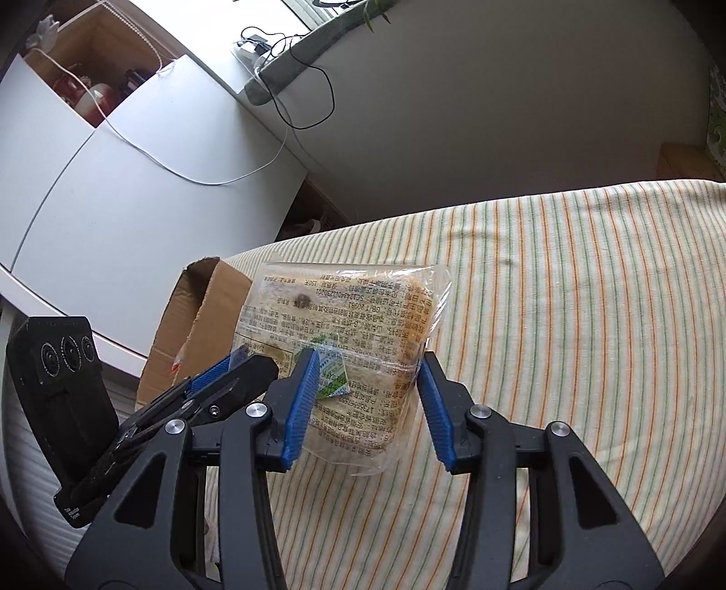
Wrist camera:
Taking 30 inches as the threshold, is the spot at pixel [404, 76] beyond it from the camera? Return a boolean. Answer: false
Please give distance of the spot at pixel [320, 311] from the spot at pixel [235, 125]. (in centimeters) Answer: Roughly 65.8 centimeters.
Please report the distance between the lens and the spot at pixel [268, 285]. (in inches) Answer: Close to 6.0 inches.
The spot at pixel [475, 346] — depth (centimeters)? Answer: Maybe 16.6 centimeters.
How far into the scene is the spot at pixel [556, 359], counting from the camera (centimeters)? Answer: Roughly 13.2 centimeters from the viewpoint.
